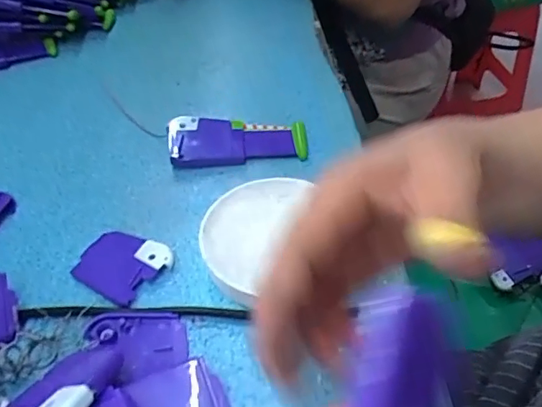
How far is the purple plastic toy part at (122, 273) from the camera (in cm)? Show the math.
Endpoints: (71, 273), (173, 257)
Physical size: about 7.3 cm
Apparent size = sqrt((173 - 71)^2 + (273 - 257)^2) = 103 px
Focal length: about 500 px
Depth = focal length * physical size / apparent size = 500 * 7.3 / 103 = 35.4 cm
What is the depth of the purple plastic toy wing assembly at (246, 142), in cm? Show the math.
Endpoints: (167, 142), (308, 142)
Physical size: about 12.3 cm
Apparent size = 308 - 167 = 141 px
Depth = focal length * physical size / apparent size = 500 * 12.3 / 141 = 43.6 cm
